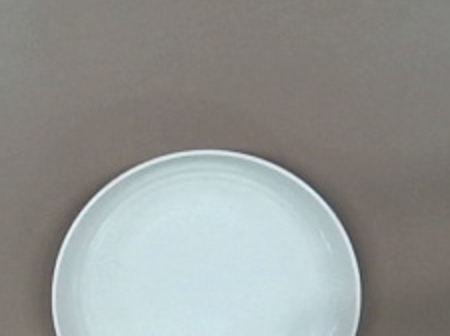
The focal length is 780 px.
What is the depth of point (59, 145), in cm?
49.1
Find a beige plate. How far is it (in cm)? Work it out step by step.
Location: (207, 297)
Edge pixels: (51, 298), (361, 298)
Size in the image = 361 - 51 = 310 px
Actual size ~ 20.0 cm
Distance from the camera = focal length * actual size / size in the image = 780 * 20.0 / 310 = 50.3 cm
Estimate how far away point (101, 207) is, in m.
0.485
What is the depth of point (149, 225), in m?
0.503
